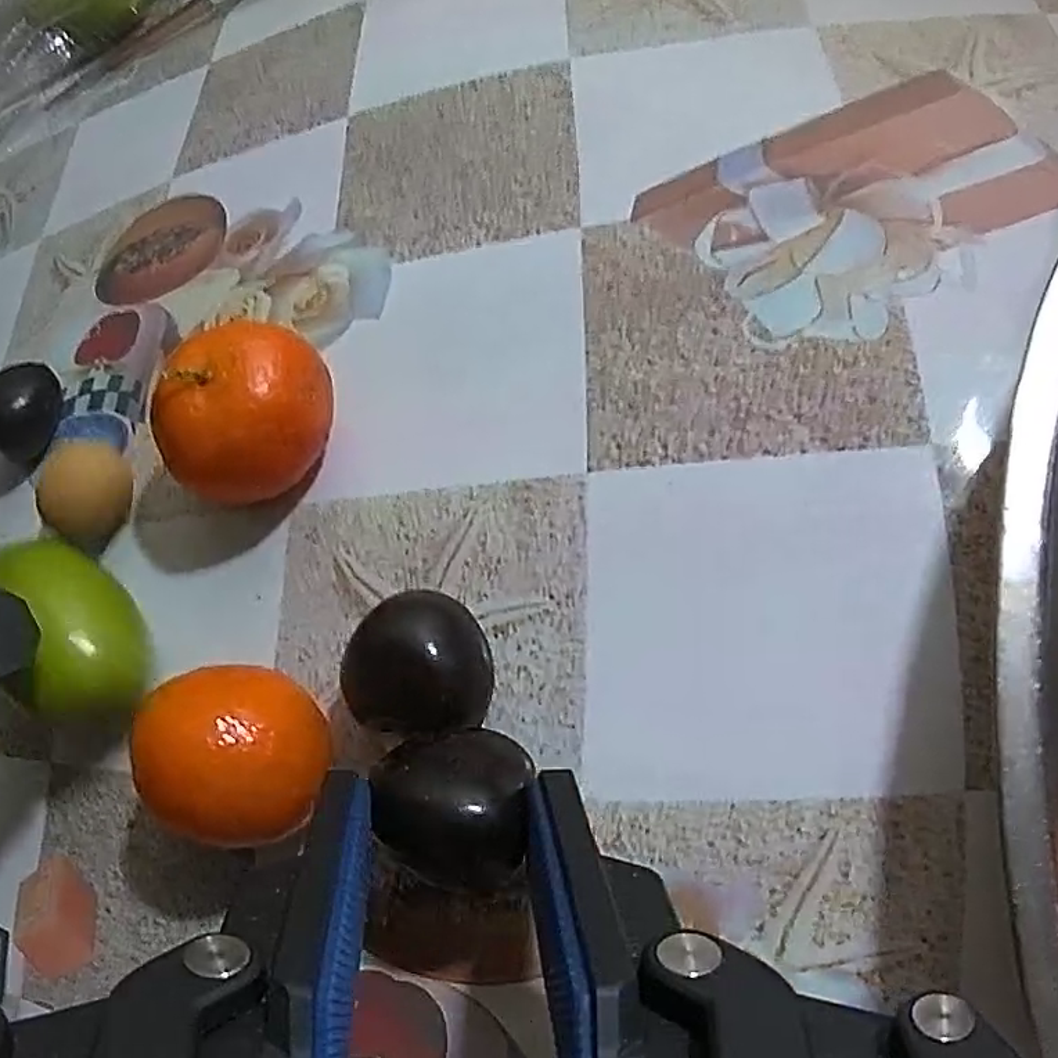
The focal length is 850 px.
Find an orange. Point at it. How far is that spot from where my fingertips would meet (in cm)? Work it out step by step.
Where the fingertips would meet: pixel (443, 812), depth ≈ 12.9 cm
Orange: pixel (230, 748), depth ≈ 13.9 cm
Forward = object depth - fingertip depth = 13.9 - 12.9 = 1.0 cm
Right of the fingertips ≈ -3.6 cm
Down from the fingertips ≈ -0.8 cm
Total distance = √(forward² + right² + down²) = √(1.0² + (-3.6)² + (-0.8)²) = 3.8 cm
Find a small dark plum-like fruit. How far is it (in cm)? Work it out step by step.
Location: (414, 666)
Opposite edges: (342, 661), (492, 661)
Apparent span = 492 - 342 = 150 px
Actual span ≈ 2.5 cm
Depth = focal length · actual span / apparent span = 850 · 2.5 / 150 = 14.2 cm
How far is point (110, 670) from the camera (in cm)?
16.8
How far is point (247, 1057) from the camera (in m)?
0.066
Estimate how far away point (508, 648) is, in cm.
15.7
